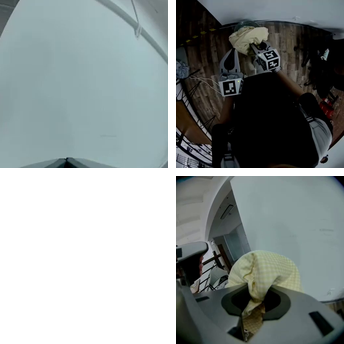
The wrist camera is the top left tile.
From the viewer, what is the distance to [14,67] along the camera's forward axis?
1.425ft

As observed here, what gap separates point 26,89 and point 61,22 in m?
0.449

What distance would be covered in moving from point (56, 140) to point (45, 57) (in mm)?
411

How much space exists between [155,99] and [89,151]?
89.3cm

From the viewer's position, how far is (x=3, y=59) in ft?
1.364

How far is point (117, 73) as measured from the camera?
30.68 inches

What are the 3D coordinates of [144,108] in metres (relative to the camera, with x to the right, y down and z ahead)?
(0.524, 0.193, 0.891)

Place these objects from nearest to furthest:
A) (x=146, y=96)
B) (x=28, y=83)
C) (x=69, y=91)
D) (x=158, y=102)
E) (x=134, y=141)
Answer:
(x=28, y=83), (x=69, y=91), (x=134, y=141), (x=146, y=96), (x=158, y=102)

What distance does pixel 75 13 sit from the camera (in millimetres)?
715

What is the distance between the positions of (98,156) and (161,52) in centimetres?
152.6

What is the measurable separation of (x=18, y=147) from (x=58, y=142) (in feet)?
0.607

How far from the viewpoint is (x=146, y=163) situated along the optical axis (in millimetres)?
809

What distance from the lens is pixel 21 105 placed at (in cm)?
41.3

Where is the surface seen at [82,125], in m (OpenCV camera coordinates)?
(-0.004, 0.213, 0.541)

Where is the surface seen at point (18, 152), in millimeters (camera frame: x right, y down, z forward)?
(-273, 286, 349)

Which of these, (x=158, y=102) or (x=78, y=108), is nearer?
(x=78, y=108)

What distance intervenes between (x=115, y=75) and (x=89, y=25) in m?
0.392

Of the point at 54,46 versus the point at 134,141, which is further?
the point at 134,141

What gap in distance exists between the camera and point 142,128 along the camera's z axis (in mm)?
834

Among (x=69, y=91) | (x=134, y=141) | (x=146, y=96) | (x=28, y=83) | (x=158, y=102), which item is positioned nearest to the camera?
(x=28, y=83)

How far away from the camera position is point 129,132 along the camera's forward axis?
724 millimetres

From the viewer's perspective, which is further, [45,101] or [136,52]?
[136,52]

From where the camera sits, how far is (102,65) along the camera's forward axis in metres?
0.716
